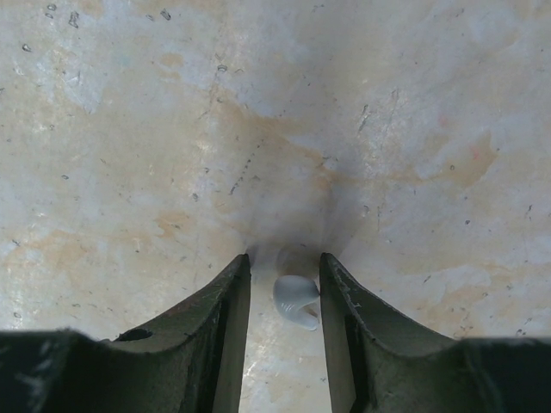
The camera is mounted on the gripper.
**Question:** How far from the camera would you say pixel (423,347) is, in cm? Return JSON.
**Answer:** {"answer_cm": 6.1}

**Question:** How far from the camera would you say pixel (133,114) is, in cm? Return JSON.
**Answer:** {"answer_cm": 12.9}

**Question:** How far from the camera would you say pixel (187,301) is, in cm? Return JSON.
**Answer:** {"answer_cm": 9.6}

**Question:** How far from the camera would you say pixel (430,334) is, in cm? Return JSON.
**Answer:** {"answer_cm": 7.3}

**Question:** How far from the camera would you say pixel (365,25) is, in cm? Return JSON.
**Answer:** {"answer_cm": 11.3}

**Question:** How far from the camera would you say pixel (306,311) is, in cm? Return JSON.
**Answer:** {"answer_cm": 16.0}

